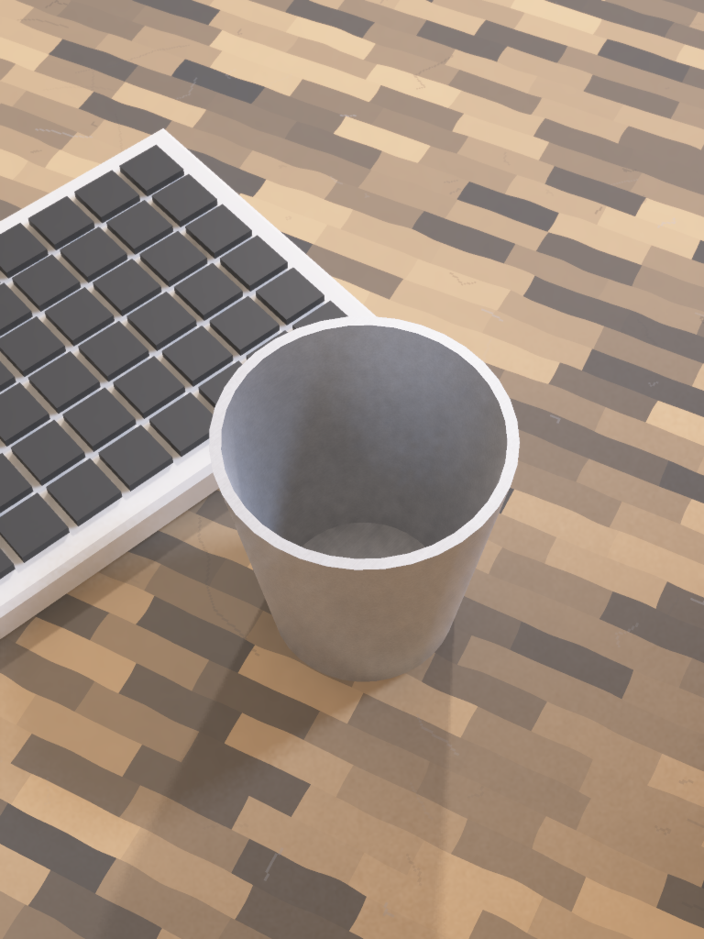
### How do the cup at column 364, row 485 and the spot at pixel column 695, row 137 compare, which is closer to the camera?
The cup at column 364, row 485

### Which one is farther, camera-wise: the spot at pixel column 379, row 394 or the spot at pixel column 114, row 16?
The spot at pixel column 114, row 16

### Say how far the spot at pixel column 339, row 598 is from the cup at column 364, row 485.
3.0 inches

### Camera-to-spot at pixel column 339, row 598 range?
14.5 inches

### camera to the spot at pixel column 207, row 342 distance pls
18.7 inches

